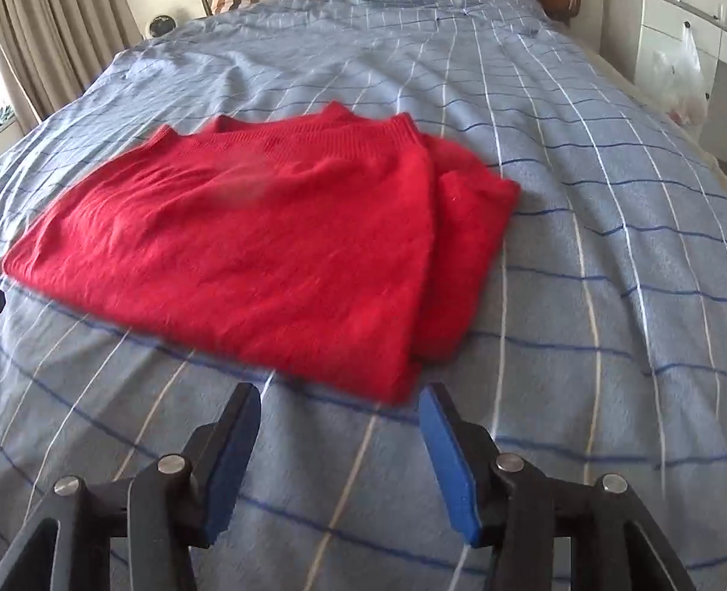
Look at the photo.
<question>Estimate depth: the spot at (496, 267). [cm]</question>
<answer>18.9 centimetres</answer>
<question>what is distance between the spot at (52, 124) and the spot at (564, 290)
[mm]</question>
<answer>1075 millimetres</answer>
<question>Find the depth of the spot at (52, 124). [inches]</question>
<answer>24.2 inches</answer>
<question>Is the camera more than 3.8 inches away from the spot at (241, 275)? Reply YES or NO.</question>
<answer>YES</answer>
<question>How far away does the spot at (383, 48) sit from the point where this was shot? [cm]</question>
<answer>52.7 centimetres</answer>
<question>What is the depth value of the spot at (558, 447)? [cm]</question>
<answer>12.0 centimetres</answer>
